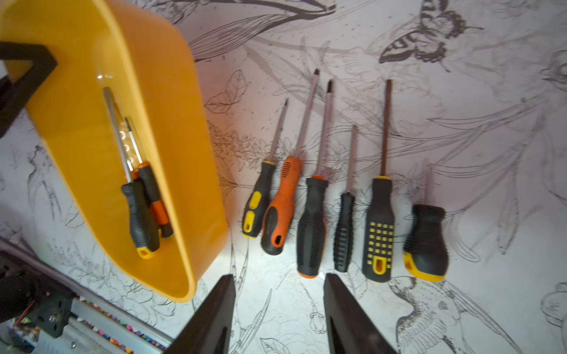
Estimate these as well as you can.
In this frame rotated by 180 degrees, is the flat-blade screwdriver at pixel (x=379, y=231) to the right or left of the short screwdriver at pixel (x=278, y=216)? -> left
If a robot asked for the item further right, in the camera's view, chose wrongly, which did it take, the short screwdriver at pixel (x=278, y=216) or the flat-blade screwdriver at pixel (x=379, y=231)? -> the short screwdriver
